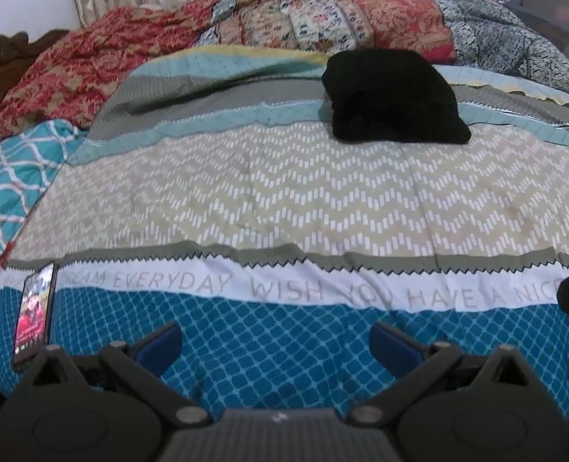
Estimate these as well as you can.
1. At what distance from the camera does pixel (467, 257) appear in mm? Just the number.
242
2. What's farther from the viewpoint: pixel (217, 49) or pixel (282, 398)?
pixel (217, 49)
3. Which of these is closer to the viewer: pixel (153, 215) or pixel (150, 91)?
pixel (153, 215)
